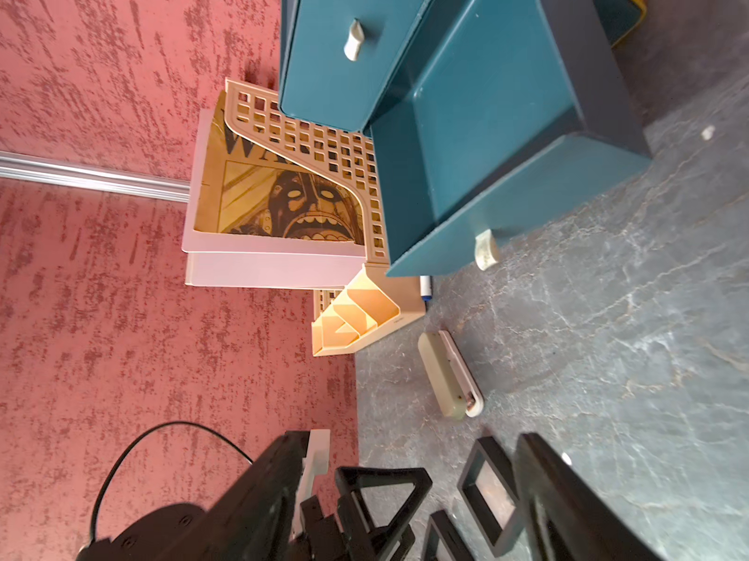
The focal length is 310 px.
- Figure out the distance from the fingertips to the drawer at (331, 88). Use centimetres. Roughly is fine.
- approx 26 cm
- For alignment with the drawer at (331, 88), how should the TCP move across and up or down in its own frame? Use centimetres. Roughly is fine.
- left 6 cm; up 10 cm
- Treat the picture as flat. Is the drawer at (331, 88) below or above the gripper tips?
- above
